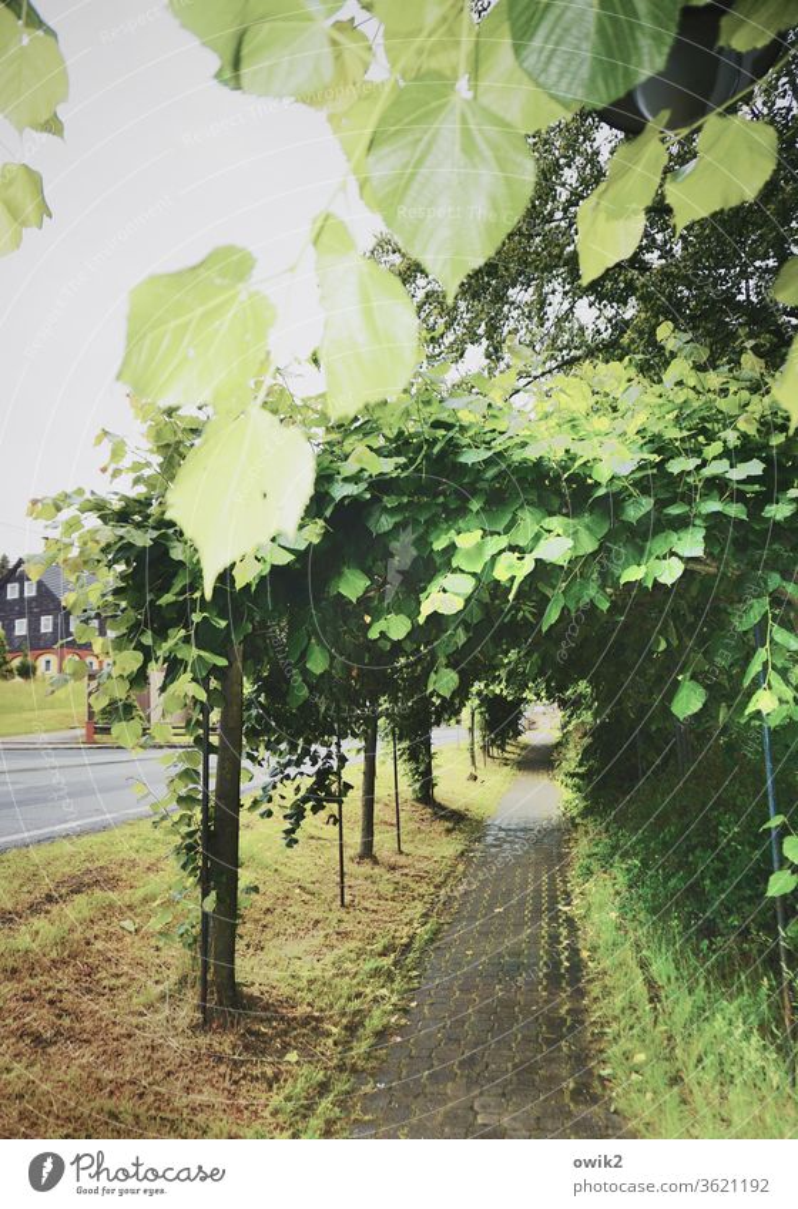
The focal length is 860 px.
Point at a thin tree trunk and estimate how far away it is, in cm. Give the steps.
Position in the image: (225, 836)
Edges: (223, 1010), (234, 645)
Size in pixels = √((234 − 223)² + (1010 − 645)²) = 365 px
Physical size ≈ 190.0 cm
Depth = focal length × physical size / size in pixels = 860 × 190.0 / 365 = 447.7 cm
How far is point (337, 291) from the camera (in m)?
1.151
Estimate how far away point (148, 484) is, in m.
3.539
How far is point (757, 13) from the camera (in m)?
1.381
